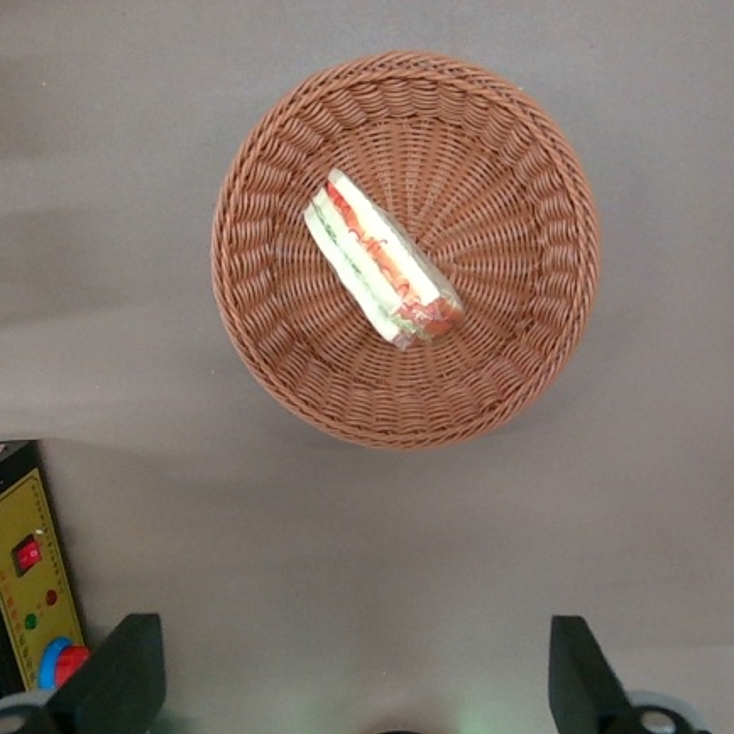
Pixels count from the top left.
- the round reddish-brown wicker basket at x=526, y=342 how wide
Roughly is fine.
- Around 29 centimetres, I'd say.
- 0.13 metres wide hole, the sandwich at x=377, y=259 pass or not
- Yes
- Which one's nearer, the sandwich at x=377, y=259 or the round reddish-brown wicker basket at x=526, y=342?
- The sandwich.
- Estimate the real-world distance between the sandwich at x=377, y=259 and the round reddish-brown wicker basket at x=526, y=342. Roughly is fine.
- Approximately 16 centimetres.
